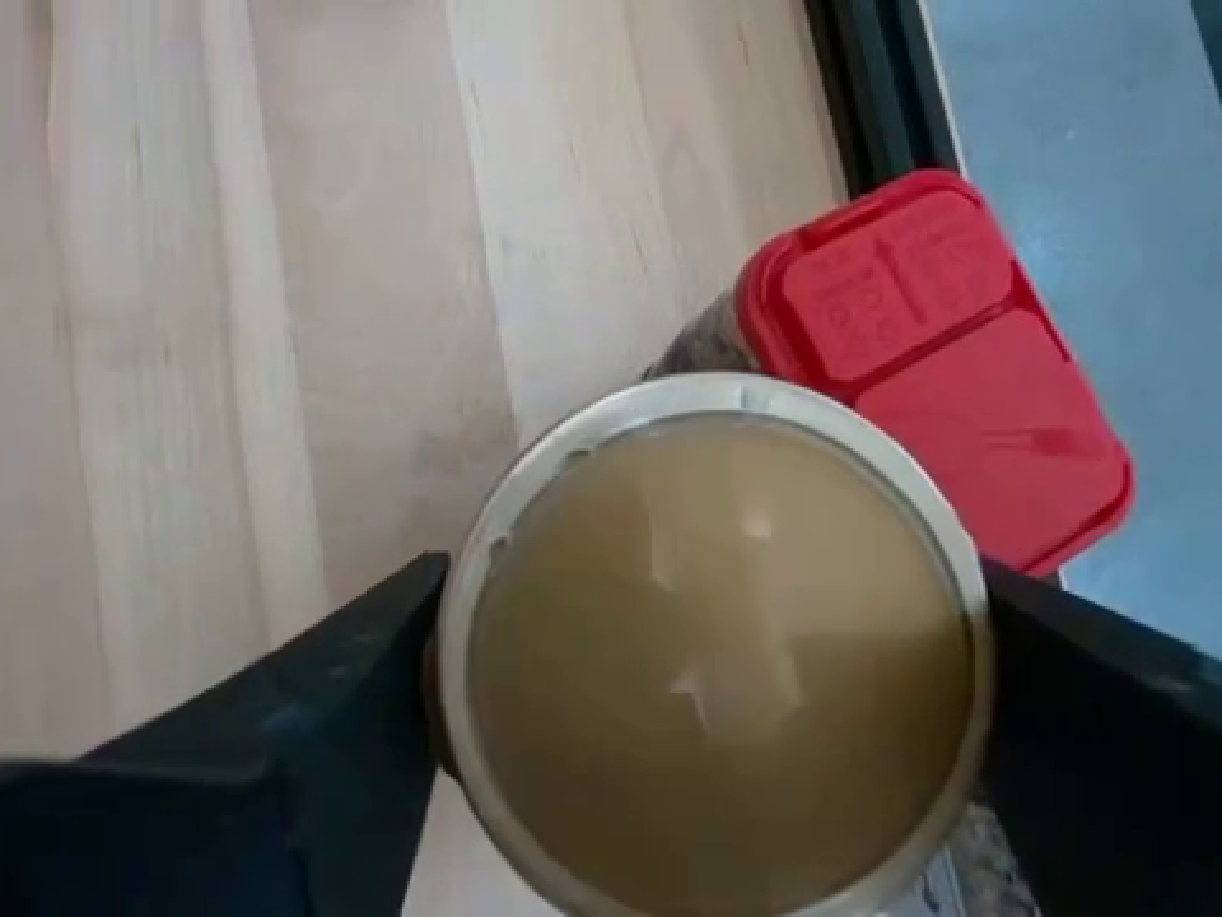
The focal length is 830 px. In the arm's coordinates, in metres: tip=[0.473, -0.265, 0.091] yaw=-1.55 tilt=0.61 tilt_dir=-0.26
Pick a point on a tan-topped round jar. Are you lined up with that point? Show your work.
Tan-topped round jar: at (716, 635)
Where the gripper would land if lowered vertically: (691, 601)
Offset right in the image ≈ -0.006 m, ignoring height (the point only appears right of the landing spot because of the viewpoint)
Offset up in the image ≈ -0.004 m
Image right, in the arm's axes = (cos(yaw), sin(yaw)) = (cos(-1.55), sin(-1.55)) = (0.021, -1.000)
Image up, in the arm's axes = (-sin(yaw), cos(yaw)) = (1.000, 0.021)
Move = offset right × image right + offset up × image up = -0.006 × (0.021, -1.000) + (-0.004) × (1.000, 0.021) = (-0.004, 0.006) m
New position = tip + move = (0.473, -0.265) + (-0.004, 0.006) = (0.469, -0.259) m
Distance to move = √((-0.004)² + 0.006²) = 0.007 m
Lined up (within 0.02 m)? 0.007 < 0.02, so yes
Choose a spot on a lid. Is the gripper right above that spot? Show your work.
Lid: at (462, 668)
Where the gripper would land if lowered vertically: (691, 601)
Offset right in the image ≈ -0.030 m
Offset up in the image ≈ -0.007 m
Image right, in the arm's axes = (cos(yaw), sin(yaw)) = (cos(-1.55), sin(-1.55)) = (0.021, -1.000)
Image up, in the arm's axes = (-sin(yaw), cos(yaw)) = (1.000, 0.021)
Move = offset right × image right + offset up × image up = -0.030 × (0.021, -1.000) + (-0.007) × (1.000, 0.021) = (-0.008, 0.030) m
New position = tip + move = (0.473, -0.265) + (-0.008, 0.030) = (0.465, -0.235) m
Distance to move = √((-0.008)² + 0.030²) = 0.031 m
Lined up (within 0.02 m)? 0.031 ≥ 0.02, so no
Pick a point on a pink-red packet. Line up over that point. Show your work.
Pink-red packet: at (943, 357)
Where the gripper would land if lowered vertically: (691, 601)
Offset right in the image ≈ 0.040 m
Offset up in the image ≈ 0.037 m
Image right, in the arm's axes = (cos(yaw), sin(yaw)) = (cos(-1.55), sin(-1.55)) = (0.021, -1.000)
Image up, in the arm's axes = (-sin(yaw), cos(yaw)) = (1.000, 0.021)
Move = offset right × image right + offset up × image up = 0.040 × (0.021, -1.000) + 0.037 × (1.000, 0.021) = (0.038, -0.039) m
New position = tip + move = (0.473, -0.265) + (0.038, -0.039) = (0.511, -0.304) m
Distance to move = √(0.038² + (-0.039)²) = 0.054 m
Lined up before moving (within 0.02 m)? 0.054 ≥ 0.02, so no
